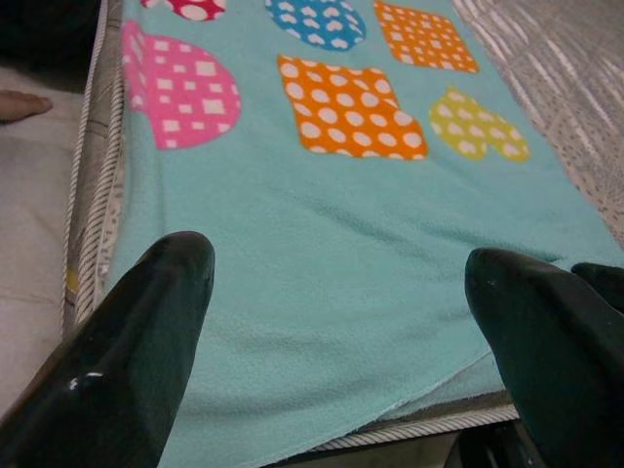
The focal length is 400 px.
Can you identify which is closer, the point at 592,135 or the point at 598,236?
the point at 598,236

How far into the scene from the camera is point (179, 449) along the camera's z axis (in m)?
0.224

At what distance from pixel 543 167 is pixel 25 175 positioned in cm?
86.3

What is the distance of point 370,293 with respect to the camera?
29.2cm

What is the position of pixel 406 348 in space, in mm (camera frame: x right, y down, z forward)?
(62, 81, 276)

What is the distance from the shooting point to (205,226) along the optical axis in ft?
0.933

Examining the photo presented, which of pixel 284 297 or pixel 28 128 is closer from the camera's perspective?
pixel 284 297

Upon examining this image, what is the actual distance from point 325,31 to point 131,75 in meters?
0.260

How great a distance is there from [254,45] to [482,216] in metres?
0.295

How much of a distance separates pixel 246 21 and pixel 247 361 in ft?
1.228

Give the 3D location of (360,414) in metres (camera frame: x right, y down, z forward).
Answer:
(0.027, 0.117, 0.254)

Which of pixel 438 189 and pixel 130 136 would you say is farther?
pixel 438 189

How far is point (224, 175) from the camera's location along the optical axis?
0.318m

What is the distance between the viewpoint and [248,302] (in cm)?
26.2

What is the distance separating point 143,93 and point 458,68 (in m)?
0.411

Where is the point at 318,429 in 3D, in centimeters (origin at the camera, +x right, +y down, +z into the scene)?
(0.0, 12.3, 24.7)

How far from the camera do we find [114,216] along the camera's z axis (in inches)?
10.56

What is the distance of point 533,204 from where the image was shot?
42.0cm

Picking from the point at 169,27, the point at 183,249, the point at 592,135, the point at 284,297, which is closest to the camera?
the point at 183,249

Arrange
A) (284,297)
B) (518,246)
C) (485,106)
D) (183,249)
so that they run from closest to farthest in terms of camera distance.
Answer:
(183,249) < (284,297) < (518,246) < (485,106)

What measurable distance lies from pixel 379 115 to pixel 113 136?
25.9cm

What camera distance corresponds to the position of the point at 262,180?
1.068 ft

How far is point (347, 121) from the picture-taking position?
1.326ft
